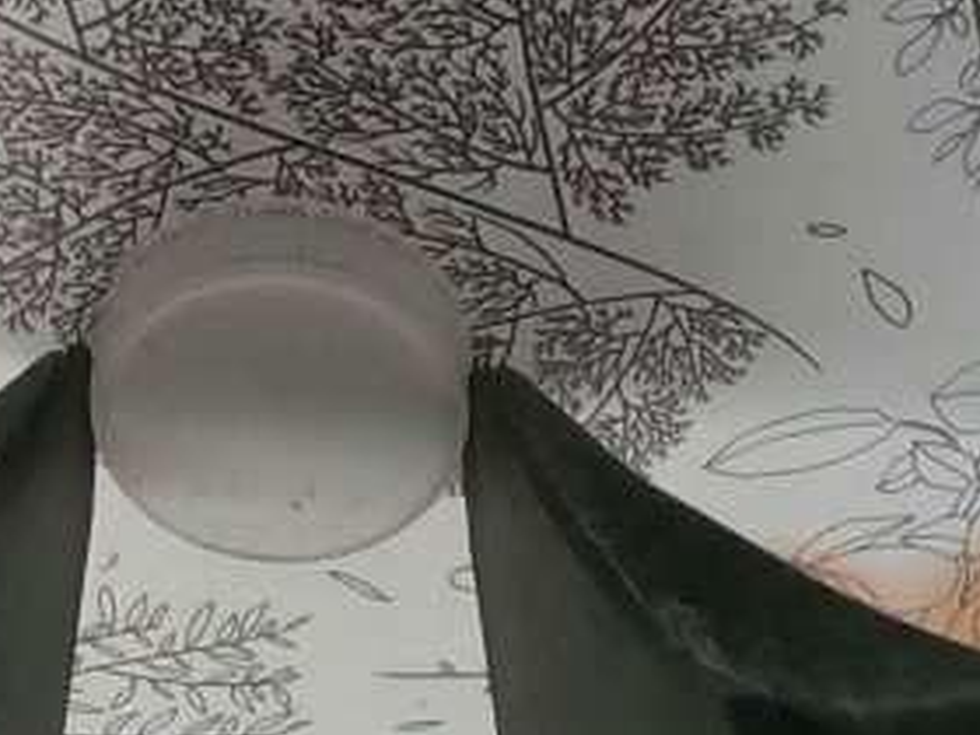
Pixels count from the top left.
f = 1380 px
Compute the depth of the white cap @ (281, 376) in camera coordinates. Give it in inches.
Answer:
5.3 inches
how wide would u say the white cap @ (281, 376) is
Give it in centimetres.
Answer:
3.7 centimetres
